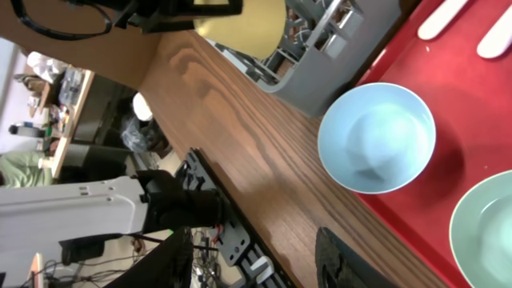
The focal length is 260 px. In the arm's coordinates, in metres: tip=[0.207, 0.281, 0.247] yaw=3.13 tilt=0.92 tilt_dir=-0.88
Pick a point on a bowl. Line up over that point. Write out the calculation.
Bowl: pixel (378, 127)
Spot straight below the gripper: (403, 215)
Offset right in the picture ≈ -0.015 m
Offset up in the picture ≈ 0.103 m
Picture right, in the arm's axes = (cos(yaw), sin(yaw)) = (cos(3.13), sin(3.13)) = (-1.000, 0.012)
Picture up, in the arm's axes = (-sin(yaw), cos(yaw)) = (-0.012, -1.000)
Move = offset right · picture right + offset up · picture up = -0.015 · (-1.000, 0.012) + 0.103 · (-0.012, -1.000) = (0.014, -0.103) m
Target = tip + move = (0.207, 0.281) + (0.014, -0.103) = (0.221, 0.178) m
Length of the move = √(0.014² + (-0.103)²) = 0.104 m
Lined up already (within 0.02 m)? 0.104 ≥ 0.02, so no
